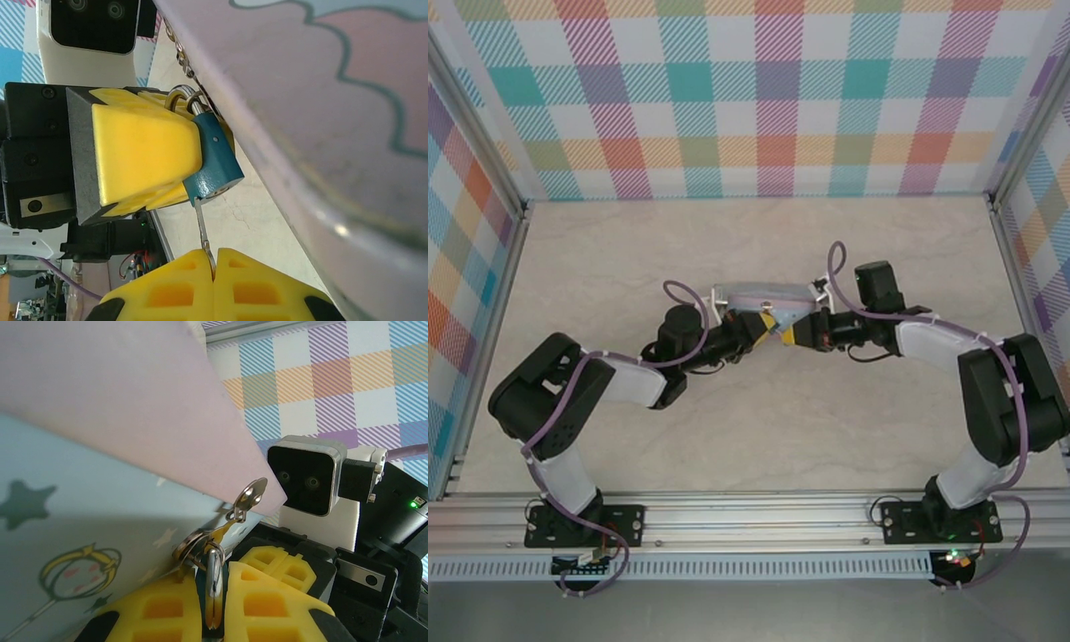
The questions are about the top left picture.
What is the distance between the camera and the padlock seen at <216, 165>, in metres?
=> about 0.089 metres
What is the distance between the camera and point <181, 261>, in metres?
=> about 0.082 metres
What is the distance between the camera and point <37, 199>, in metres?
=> about 0.137 metres
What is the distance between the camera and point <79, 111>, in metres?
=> about 0.106 metres
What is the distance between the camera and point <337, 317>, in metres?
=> about 0.057 metres
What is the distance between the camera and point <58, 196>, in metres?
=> about 0.143 metres
